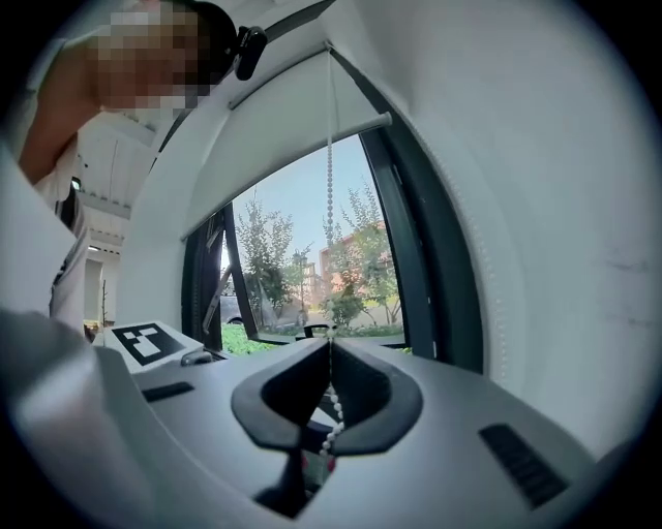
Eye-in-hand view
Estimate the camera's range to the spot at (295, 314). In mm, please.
Maybe 538 mm.
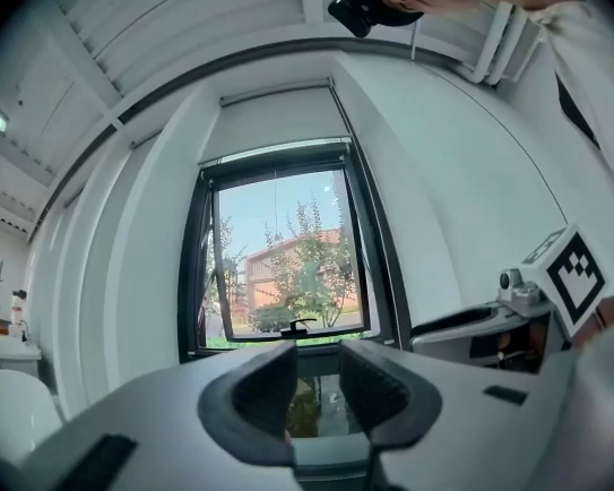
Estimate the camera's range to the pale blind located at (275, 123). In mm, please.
Maybe 769 mm.
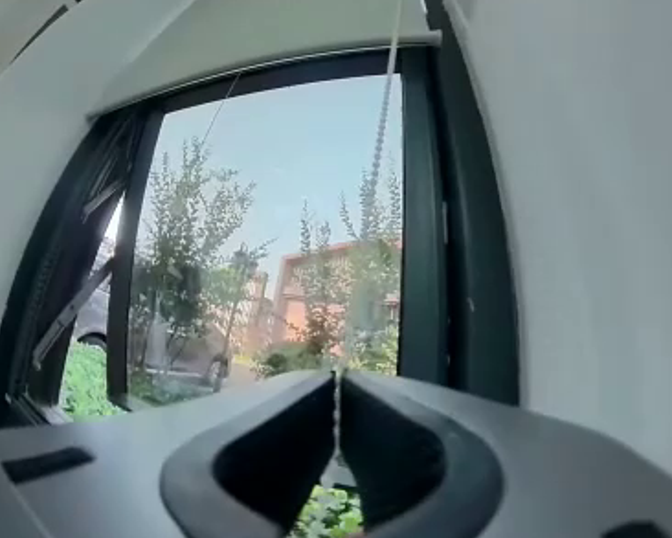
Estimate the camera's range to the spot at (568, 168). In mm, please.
Maybe 108 mm.
